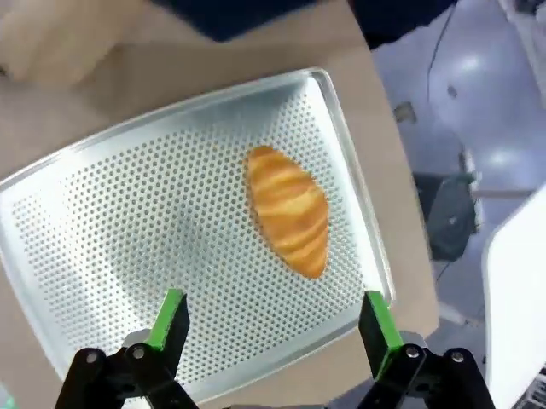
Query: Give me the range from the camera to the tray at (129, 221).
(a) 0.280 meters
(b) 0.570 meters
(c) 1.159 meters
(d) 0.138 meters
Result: a
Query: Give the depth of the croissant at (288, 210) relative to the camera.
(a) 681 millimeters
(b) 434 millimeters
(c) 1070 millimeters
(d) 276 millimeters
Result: d
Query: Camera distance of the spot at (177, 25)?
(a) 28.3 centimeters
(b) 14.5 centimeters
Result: a
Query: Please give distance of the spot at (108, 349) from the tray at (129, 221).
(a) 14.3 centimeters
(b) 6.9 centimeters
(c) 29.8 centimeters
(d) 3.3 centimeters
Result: a
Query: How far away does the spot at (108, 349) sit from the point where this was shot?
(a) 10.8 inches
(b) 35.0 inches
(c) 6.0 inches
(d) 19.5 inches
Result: a
